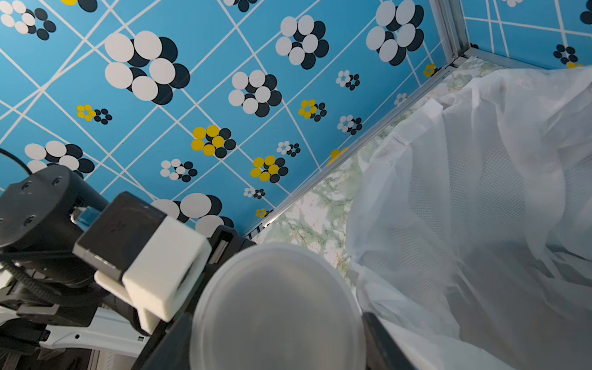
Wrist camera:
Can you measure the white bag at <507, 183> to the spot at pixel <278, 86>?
42.9 cm
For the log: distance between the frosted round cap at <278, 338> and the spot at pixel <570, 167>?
32.3 cm
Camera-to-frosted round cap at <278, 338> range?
9.0 cm
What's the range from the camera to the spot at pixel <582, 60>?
49.3 cm
